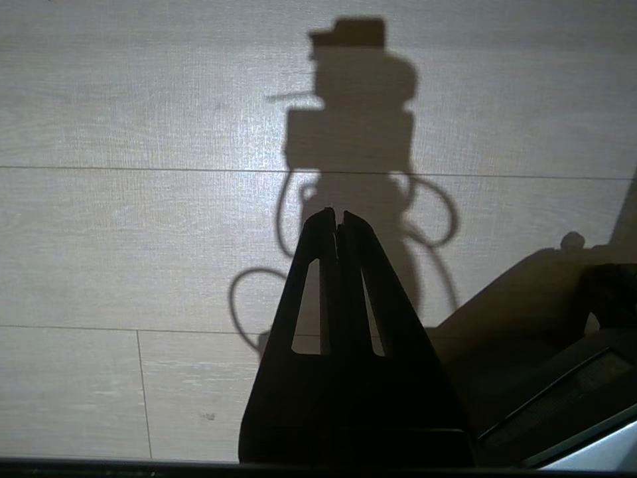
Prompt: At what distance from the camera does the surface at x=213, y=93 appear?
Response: Roughly 44.2cm.

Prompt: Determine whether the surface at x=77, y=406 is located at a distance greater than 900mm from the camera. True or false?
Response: False.

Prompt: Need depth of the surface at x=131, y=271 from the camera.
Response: Roughly 49.4cm.

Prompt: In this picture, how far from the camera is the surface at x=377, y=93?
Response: Roughly 44.7cm.

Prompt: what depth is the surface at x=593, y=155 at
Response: Roughly 47.1cm.

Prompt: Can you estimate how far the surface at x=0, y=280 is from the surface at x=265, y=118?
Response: Roughly 37.1cm.

